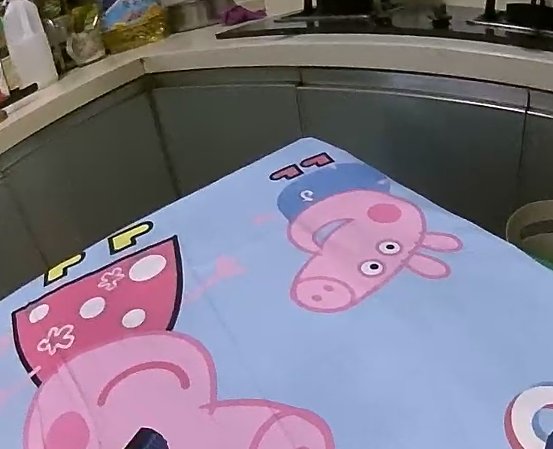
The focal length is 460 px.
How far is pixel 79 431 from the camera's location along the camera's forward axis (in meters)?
0.307

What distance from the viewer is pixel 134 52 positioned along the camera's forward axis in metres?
1.017

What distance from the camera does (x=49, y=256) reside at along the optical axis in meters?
0.836

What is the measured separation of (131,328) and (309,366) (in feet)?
0.552

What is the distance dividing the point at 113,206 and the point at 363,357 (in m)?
0.771

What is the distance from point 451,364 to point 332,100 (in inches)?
21.21

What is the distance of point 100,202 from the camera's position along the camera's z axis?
36.41 inches

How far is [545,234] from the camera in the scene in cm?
50.6

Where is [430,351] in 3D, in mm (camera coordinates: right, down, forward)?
(114, 93, 319)

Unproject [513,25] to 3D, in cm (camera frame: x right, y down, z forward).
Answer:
(38.2, -36.0, 66.3)

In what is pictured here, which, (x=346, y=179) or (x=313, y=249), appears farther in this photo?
(x=346, y=179)

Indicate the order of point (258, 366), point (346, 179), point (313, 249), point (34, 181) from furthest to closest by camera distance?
point (34, 181) > point (346, 179) > point (313, 249) > point (258, 366)

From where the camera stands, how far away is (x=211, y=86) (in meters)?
0.879

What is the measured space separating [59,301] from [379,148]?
53.1 centimetres

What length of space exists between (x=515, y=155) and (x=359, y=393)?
1.553 feet

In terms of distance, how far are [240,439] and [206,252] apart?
0.707 feet

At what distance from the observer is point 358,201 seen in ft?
1.607

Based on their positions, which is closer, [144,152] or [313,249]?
[313,249]

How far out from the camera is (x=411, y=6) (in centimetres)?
91.0

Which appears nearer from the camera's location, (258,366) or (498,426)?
(498,426)

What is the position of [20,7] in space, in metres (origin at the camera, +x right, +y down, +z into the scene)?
(-0.614, -0.525, 0.877)

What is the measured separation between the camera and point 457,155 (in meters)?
0.660

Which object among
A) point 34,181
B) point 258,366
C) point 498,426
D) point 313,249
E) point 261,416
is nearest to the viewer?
point 498,426
